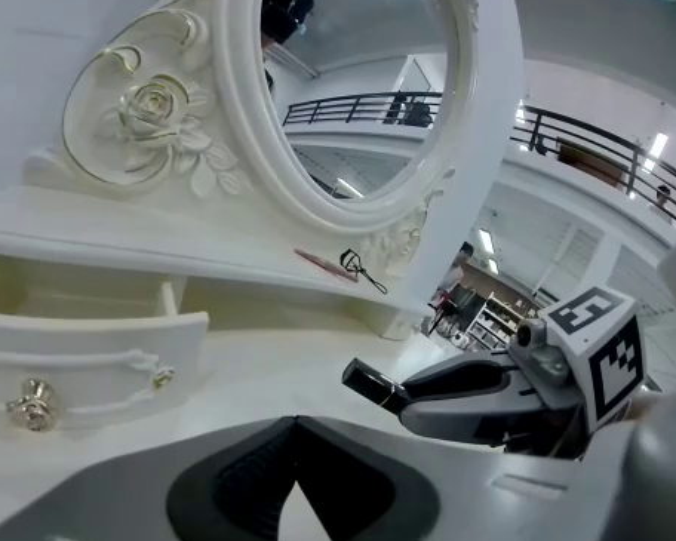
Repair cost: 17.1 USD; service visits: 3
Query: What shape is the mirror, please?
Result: Oval
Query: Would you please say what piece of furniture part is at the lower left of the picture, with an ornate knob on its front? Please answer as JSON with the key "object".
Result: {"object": "drawer"}
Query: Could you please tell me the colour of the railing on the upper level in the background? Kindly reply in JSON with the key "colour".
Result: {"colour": "black"}
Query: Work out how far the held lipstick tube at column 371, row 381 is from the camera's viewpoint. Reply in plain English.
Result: 15.8 cm from the camera.
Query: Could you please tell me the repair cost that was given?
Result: 17.1 USD
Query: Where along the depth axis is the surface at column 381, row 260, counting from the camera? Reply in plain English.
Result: Somewhere near 50.7 cm.
